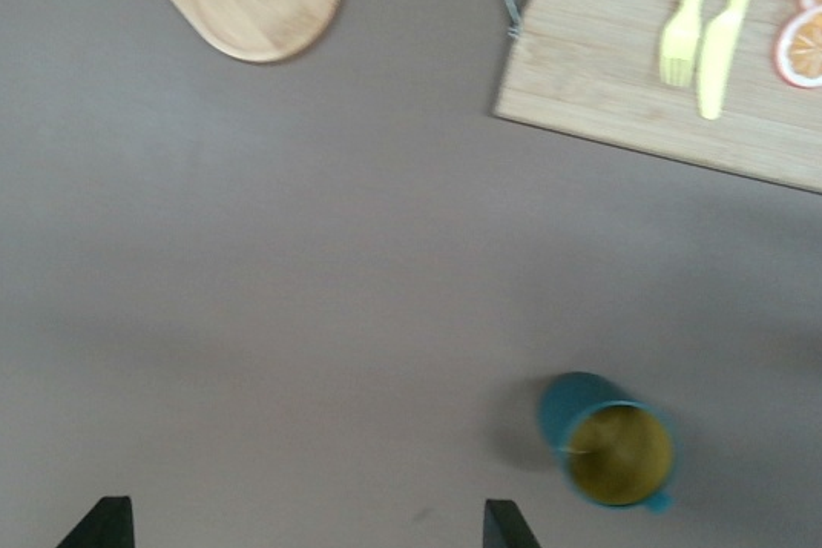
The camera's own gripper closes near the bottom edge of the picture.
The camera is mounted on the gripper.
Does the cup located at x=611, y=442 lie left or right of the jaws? right
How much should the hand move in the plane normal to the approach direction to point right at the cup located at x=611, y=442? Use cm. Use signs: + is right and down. (23.1, 7.9)
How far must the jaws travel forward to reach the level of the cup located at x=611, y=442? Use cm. 32.4
